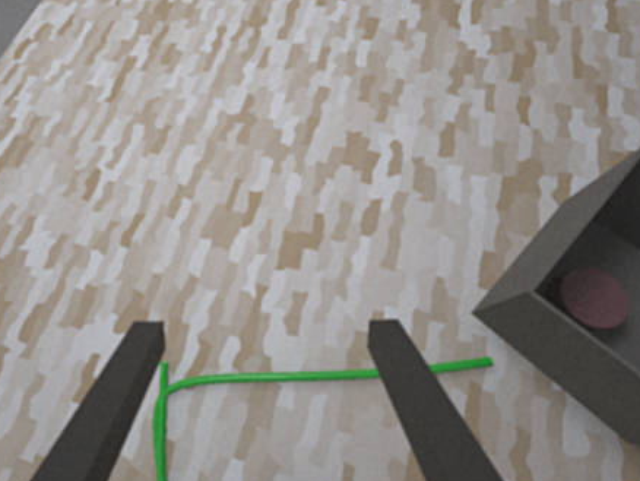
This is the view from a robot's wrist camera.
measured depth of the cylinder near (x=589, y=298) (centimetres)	27.0
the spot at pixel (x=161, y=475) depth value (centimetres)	25.1
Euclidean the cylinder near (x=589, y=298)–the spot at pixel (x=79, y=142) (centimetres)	44.0
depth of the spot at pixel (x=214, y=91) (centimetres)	35.4
